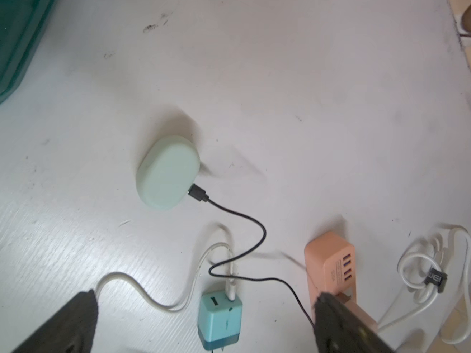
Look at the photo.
Horizontally, the teal charger near (219, 323) is offset from the gripper to the right.
In the gripper's forward direction, the gap from the tips to the teal charger near (219, 323) measures 85 millimeters.
